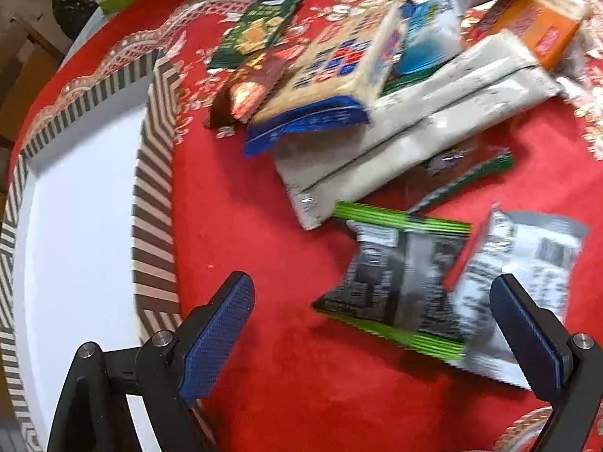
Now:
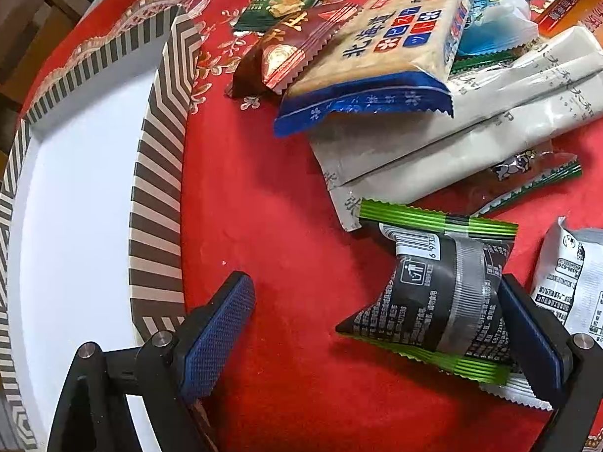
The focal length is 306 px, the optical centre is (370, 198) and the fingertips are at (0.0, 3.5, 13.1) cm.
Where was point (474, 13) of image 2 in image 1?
[410, 35]
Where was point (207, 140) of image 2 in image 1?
[190, 164]
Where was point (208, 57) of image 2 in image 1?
[188, 93]
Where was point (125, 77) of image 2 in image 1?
[115, 113]
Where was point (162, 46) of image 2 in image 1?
[147, 86]
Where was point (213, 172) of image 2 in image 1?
[197, 191]
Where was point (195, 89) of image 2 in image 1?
[178, 122]
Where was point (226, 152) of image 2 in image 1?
[207, 174]
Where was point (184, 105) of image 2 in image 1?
[169, 136]
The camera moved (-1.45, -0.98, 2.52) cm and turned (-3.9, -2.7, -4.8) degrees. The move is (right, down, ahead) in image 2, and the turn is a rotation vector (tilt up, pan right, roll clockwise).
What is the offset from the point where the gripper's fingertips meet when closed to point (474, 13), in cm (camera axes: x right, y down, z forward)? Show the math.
In image 1: (410, 35)
Lens distortion: too large to triangulate
Depth ~ 13.6 cm
Right of the camera ~ 5.6 cm
Down from the camera ~ -9.9 cm
Offset = (right, down, depth) - fingertips = (5.6, -9.9, 13.6) - (0.0, 3.5, 13.1) = (5.6, -13.4, 0.5) cm
Between the fingers? no
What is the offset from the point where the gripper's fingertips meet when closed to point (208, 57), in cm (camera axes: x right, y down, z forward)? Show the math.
In image 1: (188, 93)
Lens distortion: too large to triangulate
Depth ~ 16.7 cm
Right of the camera ~ -10.8 cm
Down from the camera ~ -9.3 cm
Offset = (right, down, depth) - fingertips = (-10.8, -9.3, 16.7) - (0.0, 3.5, 13.1) = (-10.8, -12.8, 3.6) cm
Between the fingers? no
